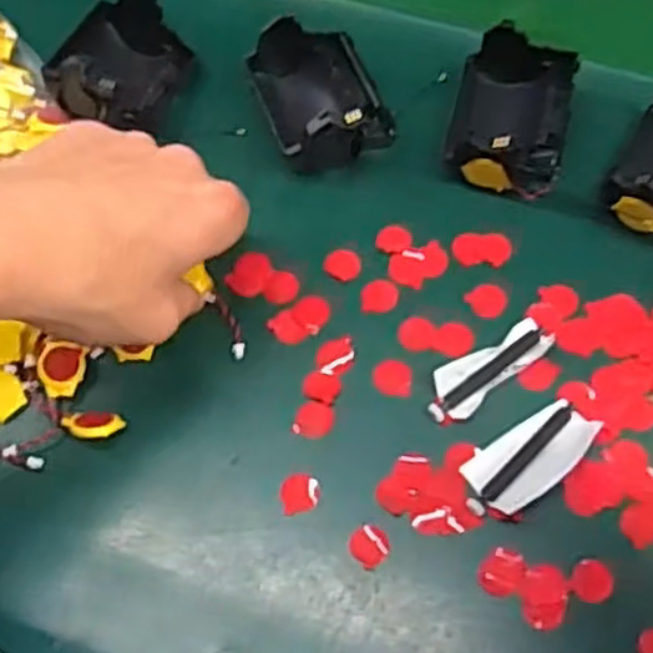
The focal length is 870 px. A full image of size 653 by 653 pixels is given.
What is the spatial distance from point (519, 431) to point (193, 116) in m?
0.226

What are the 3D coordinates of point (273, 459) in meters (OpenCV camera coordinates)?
(-0.022, 0.056, 0.365)

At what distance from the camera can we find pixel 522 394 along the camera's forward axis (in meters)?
0.376

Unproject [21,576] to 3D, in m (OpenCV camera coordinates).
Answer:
(-0.122, 0.100, 0.349)

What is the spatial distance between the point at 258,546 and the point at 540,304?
164mm

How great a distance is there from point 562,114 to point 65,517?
28.7 centimetres

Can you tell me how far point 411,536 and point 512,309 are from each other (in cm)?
11.2

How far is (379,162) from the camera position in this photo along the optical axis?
1.409ft

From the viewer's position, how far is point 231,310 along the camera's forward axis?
0.394 metres

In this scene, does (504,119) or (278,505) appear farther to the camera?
(504,119)

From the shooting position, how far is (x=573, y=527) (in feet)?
1.149

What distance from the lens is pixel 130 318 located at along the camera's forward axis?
311mm

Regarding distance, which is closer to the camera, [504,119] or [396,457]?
[396,457]

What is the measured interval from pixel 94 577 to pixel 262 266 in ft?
0.505

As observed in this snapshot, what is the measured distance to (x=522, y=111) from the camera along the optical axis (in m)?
0.422

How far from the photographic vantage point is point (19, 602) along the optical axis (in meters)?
0.344

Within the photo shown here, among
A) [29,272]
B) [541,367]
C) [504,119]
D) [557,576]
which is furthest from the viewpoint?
[504,119]

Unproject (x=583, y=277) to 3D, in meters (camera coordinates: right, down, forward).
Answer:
(0.119, -0.022, 0.401)

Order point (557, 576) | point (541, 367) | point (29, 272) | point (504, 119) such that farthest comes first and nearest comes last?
point (504, 119) > point (541, 367) > point (557, 576) > point (29, 272)

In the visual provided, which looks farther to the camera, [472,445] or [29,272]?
[472,445]

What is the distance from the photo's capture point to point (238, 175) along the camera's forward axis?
427mm

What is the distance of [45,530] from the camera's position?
1.171 feet
